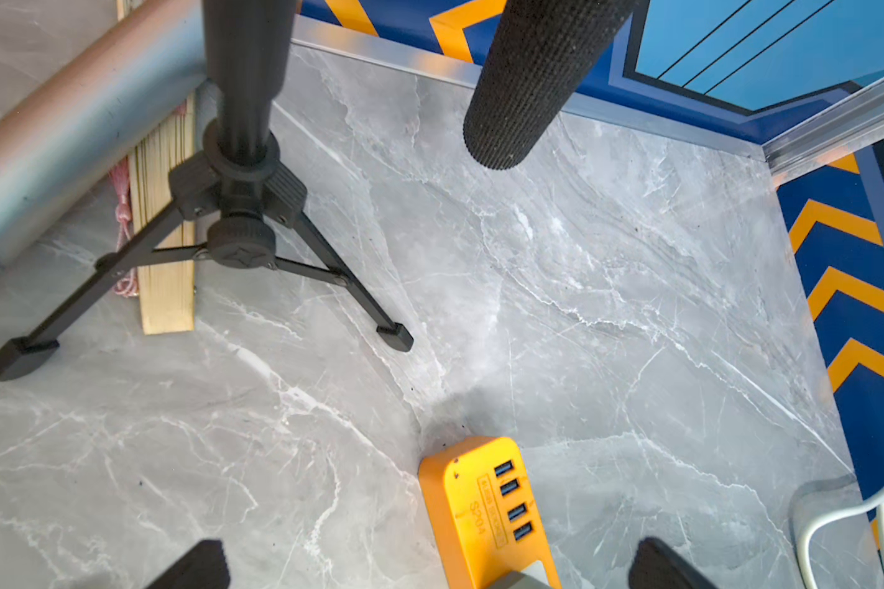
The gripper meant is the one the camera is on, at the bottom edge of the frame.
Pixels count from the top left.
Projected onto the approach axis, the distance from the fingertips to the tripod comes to 0.07 m.
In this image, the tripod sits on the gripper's left.
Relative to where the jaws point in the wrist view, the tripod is 0.07 m up.
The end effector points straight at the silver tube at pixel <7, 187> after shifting 0.15 m left and 0.06 m up.
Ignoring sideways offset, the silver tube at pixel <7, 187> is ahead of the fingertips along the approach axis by 0.09 m.
